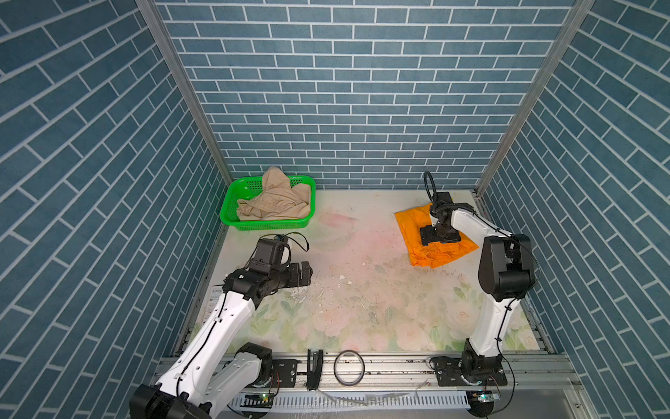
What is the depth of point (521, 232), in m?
0.99
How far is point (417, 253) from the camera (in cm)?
98.9
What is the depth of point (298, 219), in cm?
103.5
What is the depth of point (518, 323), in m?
0.85
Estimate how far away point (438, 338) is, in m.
0.82
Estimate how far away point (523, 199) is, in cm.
98.1
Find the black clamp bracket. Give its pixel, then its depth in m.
(315, 358), 0.762 m
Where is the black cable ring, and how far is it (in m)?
(346, 351), 0.782 m
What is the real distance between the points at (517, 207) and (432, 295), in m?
0.49
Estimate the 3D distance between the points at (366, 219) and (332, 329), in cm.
48.4
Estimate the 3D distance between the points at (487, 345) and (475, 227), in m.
0.29
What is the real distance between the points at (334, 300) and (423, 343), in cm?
31.7
